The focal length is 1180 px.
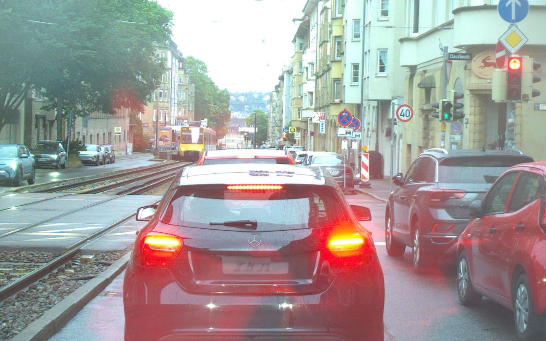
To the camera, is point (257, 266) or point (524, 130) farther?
point (524, 130)

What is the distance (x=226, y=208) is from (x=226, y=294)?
548 millimetres

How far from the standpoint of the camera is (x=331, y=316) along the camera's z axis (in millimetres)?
7503

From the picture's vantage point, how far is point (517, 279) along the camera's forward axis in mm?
9734

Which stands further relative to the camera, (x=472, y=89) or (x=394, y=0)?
(x=394, y=0)

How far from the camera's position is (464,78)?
38.6 meters

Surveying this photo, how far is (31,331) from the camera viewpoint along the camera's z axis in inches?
374

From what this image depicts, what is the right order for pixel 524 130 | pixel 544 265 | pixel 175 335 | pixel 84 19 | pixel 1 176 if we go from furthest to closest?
pixel 84 19 → pixel 1 176 → pixel 524 130 → pixel 544 265 → pixel 175 335

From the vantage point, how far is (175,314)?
7.62 m

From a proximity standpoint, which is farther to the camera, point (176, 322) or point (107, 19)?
point (107, 19)

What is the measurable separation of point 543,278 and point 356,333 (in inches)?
82.5

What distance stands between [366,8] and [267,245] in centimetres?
6595

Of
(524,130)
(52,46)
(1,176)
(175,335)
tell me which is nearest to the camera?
(175,335)

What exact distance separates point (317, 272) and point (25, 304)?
5.21 metres

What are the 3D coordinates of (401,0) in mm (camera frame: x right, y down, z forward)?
(6209, -8173, 56713)

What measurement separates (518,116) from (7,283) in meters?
27.6

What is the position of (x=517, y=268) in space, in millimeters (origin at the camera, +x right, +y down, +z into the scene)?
(2022, 801, 9711)

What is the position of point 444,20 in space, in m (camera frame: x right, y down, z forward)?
(6.51, -5.68, 44.65)

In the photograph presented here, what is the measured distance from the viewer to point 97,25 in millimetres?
57140

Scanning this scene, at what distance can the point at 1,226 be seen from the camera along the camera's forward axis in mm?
21268

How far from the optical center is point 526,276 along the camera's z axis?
9.65 meters

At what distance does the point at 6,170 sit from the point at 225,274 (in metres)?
36.7

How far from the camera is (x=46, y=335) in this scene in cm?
931
